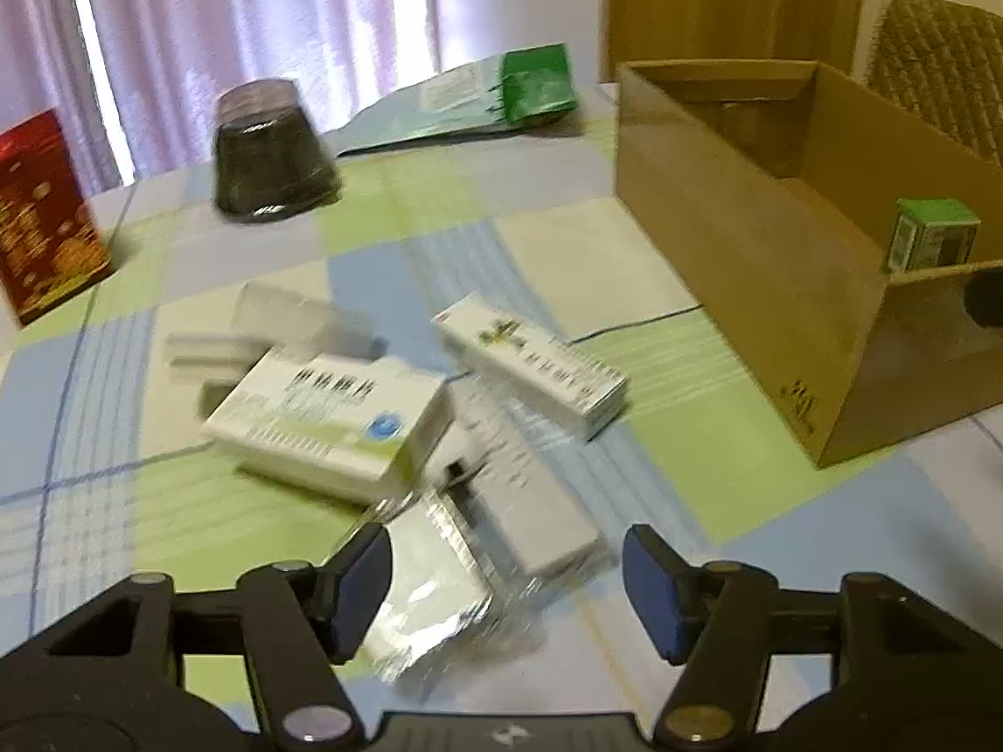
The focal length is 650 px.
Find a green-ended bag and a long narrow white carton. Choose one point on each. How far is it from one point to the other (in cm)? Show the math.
Green-ended bag: pixel (473, 96), depth ≈ 65.5 cm
Long narrow white carton: pixel (530, 363), depth ≈ 37.6 cm
Offset across the image ≈ 29.8 cm
Depth offset = 65.5 - 37.6 = 27.9 cm
Straight-line distance = sqrt(offset across the image^2 + depth offset^2) = sqrt(29.8^2 + 27.9^2) = 40.8 cm
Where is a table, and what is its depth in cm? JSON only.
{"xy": [114, 415], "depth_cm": 38.6}
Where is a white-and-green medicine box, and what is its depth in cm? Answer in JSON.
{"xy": [329, 424], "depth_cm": 31.5}
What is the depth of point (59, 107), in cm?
115.1
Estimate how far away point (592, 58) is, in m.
0.811
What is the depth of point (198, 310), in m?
0.467
